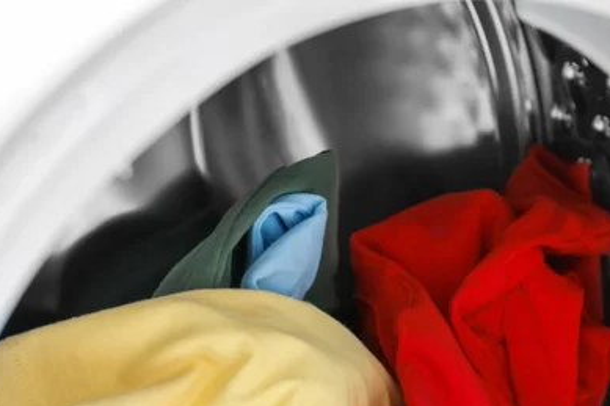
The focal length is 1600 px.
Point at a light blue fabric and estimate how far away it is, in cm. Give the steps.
Location: (286, 245)
Opposite edges: (268, 290), (306, 195)
Size in pixels = sqrt((306 - 268)^2 + (290 - 195)^2) = 102 px
Actual size: about 5.5 cm
Distance = focal length * actual size / size in pixels = 1600 * 5.5 / 102 = 86.3 cm
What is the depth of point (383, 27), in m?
0.97
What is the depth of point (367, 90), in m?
0.98
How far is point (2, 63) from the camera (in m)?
0.57
